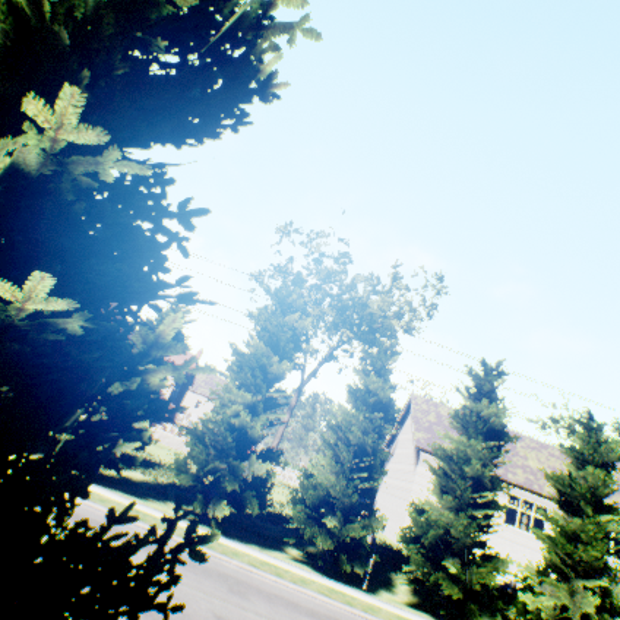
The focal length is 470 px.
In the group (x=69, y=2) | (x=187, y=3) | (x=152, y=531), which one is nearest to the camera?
(x=69, y=2)

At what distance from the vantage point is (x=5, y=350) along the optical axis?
103 inches

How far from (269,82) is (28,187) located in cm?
214

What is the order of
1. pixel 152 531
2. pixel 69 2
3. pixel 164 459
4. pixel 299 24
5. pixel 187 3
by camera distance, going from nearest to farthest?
pixel 69 2 < pixel 187 3 < pixel 299 24 < pixel 152 531 < pixel 164 459

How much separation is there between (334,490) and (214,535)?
1868 cm

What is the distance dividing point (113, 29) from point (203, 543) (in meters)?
3.83

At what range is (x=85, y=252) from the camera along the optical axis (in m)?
3.66

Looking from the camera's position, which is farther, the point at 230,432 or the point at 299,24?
the point at 230,432

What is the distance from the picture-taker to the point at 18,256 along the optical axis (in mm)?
3667

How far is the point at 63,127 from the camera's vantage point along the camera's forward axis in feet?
8.01

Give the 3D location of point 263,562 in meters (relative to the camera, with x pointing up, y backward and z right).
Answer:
(-9.36, -18.77, -1.72)

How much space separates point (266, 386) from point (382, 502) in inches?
818

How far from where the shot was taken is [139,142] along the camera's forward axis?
3.58 metres

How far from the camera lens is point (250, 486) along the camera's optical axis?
72.7 feet

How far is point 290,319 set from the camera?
24.1 metres

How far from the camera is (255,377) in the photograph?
909 inches

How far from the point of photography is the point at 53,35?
262cm

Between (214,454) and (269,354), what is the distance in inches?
205

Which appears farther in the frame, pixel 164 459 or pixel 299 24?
pixel 164 459

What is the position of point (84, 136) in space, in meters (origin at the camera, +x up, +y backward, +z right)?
(0.96, -2.49, -1.23)

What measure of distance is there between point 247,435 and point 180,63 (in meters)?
19.5

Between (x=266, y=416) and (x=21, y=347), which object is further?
(x=266, y=416)

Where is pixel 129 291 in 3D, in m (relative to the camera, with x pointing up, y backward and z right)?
(0.17, -3.92, -1.50)
